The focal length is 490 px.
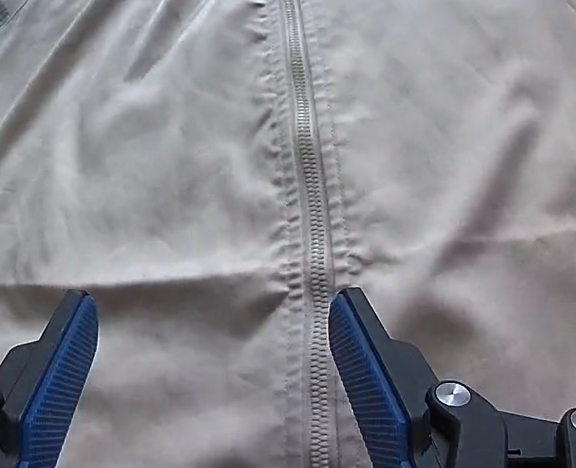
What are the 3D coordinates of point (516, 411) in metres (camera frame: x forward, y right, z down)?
(0.144, 0.078, 0.061)

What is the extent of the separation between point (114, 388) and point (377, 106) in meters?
0.176

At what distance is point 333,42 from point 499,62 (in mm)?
84

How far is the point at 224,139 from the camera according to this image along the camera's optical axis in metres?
0.238

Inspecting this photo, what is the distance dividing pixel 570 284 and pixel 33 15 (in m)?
0.454

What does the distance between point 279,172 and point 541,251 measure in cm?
11.8

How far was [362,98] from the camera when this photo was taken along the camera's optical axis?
0.696 feet

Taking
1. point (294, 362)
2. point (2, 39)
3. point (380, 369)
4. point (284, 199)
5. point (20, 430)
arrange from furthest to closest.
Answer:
point (2, 39) > point (284, 199) > point (294, 362) > point (380, 369) > point (20, 430)

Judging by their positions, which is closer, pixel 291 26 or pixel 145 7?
pixel 291 26

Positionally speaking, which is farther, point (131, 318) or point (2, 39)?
point (2, 39)

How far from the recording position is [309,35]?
0.236 m

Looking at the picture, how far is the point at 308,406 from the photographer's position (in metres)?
0.171

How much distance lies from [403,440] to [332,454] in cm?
9.9

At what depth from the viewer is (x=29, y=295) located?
25.5cm

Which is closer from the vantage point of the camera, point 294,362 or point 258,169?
point 294,362

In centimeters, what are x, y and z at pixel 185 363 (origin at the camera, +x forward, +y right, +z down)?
(20.3, -4.3, 5.7)

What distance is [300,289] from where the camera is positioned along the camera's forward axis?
193mm

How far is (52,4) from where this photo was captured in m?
0.360

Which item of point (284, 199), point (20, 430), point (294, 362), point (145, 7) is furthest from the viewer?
point (145, 7)

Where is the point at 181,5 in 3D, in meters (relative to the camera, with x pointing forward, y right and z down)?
(0.285, -0.066, -0.148)

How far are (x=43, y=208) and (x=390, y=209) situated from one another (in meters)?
0.212

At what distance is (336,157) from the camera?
207 mm

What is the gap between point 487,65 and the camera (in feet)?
0.634
